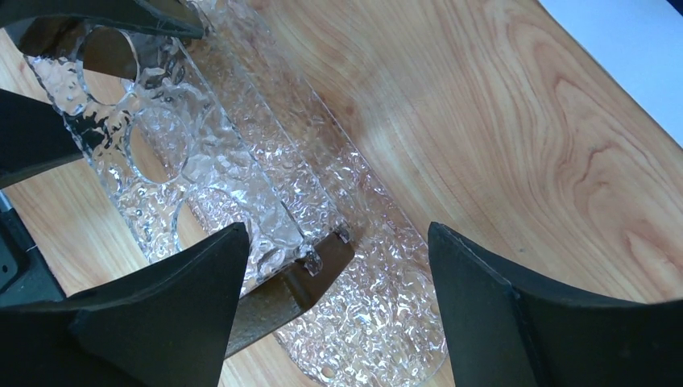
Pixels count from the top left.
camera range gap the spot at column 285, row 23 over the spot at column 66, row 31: 5.8 centimetres
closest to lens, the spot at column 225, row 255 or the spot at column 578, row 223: The spot at column 225, row 255
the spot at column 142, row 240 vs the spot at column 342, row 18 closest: The spot at column 142, row 240
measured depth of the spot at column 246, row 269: 14.9 centimetres
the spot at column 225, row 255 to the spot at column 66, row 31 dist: 12.8 centimetres
